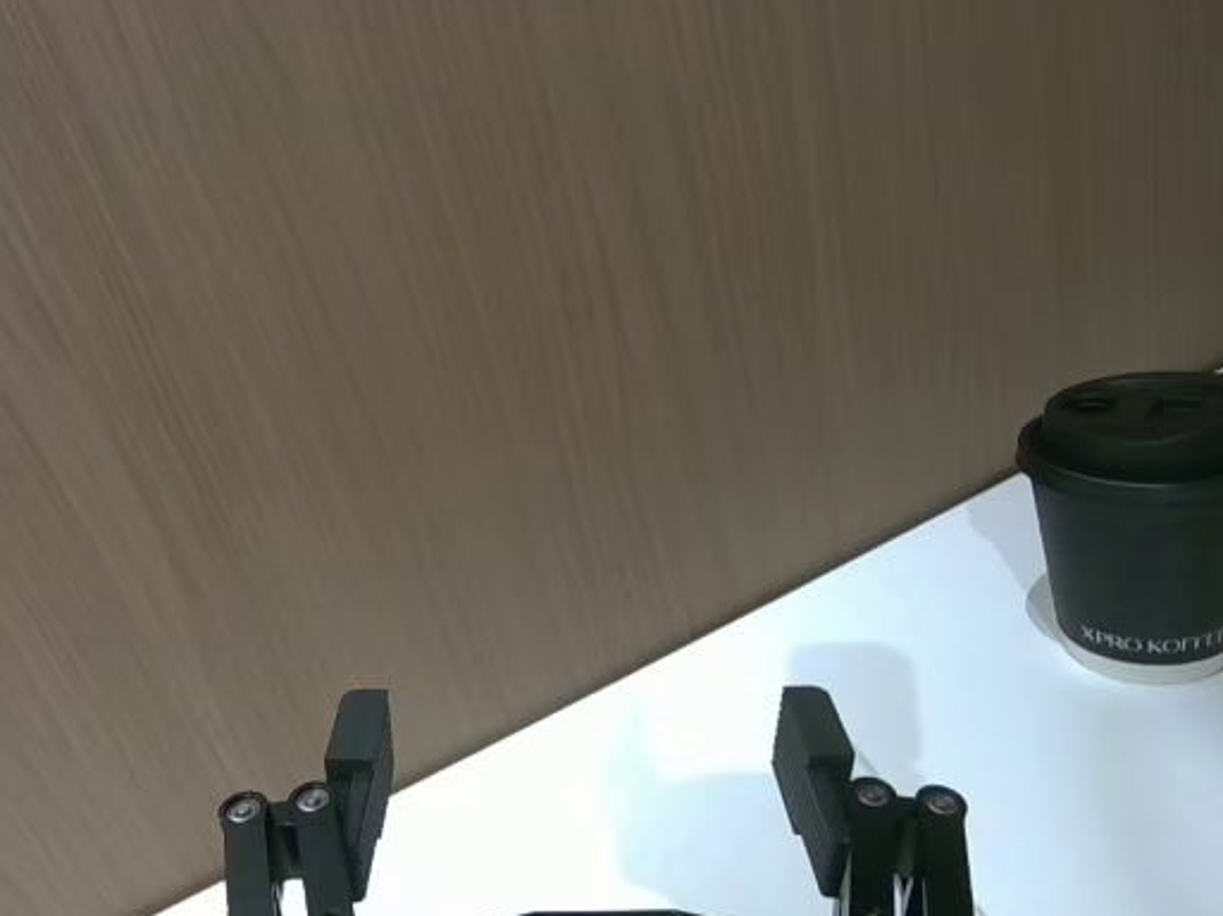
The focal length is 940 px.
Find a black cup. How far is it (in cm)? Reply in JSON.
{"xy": [1155, 468], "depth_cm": 32.6}
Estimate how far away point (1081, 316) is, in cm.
54.6
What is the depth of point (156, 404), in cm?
34.3
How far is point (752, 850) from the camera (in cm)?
35.3
